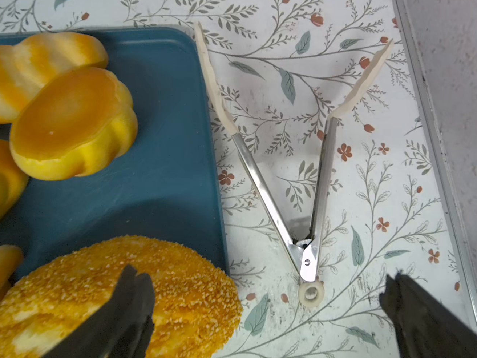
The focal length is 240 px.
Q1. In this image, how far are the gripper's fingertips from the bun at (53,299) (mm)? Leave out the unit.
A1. 143

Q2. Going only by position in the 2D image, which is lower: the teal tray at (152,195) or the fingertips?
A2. the fingertips

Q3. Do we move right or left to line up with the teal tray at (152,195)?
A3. left

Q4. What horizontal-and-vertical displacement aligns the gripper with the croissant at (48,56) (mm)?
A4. left: 180 and up: 62

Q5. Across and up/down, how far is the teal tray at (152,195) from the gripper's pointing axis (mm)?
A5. left: 108 and down: 45

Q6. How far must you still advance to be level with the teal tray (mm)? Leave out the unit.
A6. 117

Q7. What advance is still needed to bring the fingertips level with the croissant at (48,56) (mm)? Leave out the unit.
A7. 146

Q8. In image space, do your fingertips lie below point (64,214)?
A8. yes

